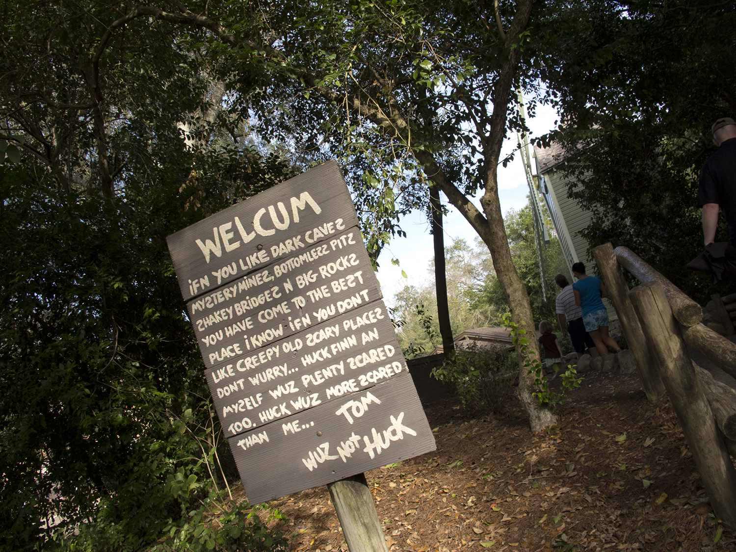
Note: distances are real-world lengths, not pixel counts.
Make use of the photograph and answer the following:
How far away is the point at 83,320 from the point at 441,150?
4.98 m

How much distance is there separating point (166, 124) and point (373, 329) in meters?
6.59

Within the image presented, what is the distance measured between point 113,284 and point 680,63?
9.91 m

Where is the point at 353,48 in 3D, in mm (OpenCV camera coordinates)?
(-162, -2465, 5512)

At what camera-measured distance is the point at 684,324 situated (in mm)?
2682

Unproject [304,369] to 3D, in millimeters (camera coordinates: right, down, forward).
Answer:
(-316, 467, 2543)

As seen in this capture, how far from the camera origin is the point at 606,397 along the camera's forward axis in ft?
18.3

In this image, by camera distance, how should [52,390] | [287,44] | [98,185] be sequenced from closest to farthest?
1. [52,390]
2. [287,44]
3. [98,185]

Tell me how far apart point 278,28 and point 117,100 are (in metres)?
3.42

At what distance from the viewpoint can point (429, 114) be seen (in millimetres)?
7055

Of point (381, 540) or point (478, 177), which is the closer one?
point (381, 540)

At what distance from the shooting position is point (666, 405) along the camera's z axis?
4.45 m

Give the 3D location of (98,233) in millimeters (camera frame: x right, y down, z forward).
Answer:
(-2885, -458, 5445)

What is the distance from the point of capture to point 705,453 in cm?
272

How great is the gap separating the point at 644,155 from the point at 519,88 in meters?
3.33

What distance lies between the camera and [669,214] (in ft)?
32.3

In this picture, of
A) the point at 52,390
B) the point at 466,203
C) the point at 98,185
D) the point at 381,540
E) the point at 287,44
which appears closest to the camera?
the point at 381,540

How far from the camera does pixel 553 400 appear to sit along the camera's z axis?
5.17m

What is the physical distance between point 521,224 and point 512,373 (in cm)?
3199

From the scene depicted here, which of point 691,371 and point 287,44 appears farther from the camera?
point 287,44

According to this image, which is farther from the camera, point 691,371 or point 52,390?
point 52,390

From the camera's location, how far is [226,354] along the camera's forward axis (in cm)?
273

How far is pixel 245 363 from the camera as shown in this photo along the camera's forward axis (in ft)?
8.79
